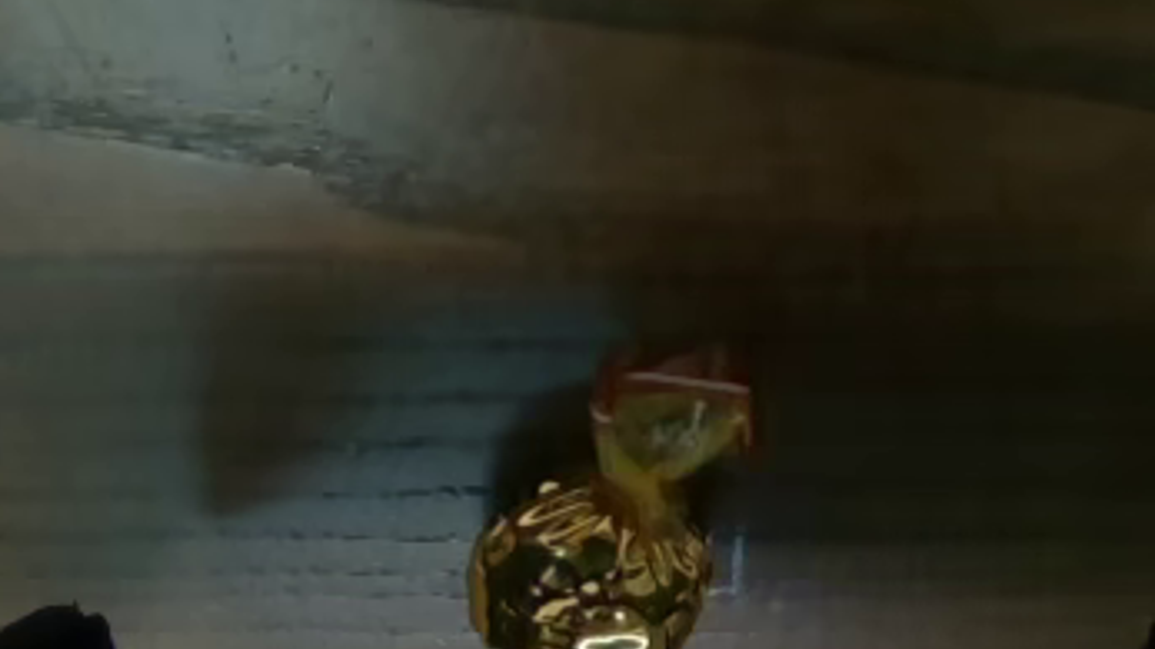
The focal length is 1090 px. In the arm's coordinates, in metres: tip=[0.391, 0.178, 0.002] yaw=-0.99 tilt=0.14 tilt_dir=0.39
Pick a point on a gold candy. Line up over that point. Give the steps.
Gold candy: at (590, 624)
Going straight down, the gripper lands at: (639, 613)
Gap right in the picture ≈ -0.004 m
Gap up in the picture ≈ -0.001 m
Picture right, in the arm's axes = (cos(yaw), sin(yaw)) = (cos(-0.99), sin(-0.99)) = (0.549, -0.836)
Picture up, in the arm's axes = (-sin(yaw), cos(yaw)) = (0.836, 0.549)
Move = gap right · picture right + gap up · picture up = -0.004 · (0.549, -0.836) + (-0.001) · (0.836, 0.549) = (-0.003, 0.003) m
Goal = tip + move = (0.391, 0.178) + (-0.003, 0.003) = (0.388, 0.181) m
Distance to move = √((-0.003)² + 0.003²) = 0.004 m
Lined up already (within 0.02 m)? 0.004 < 0.02, so yes
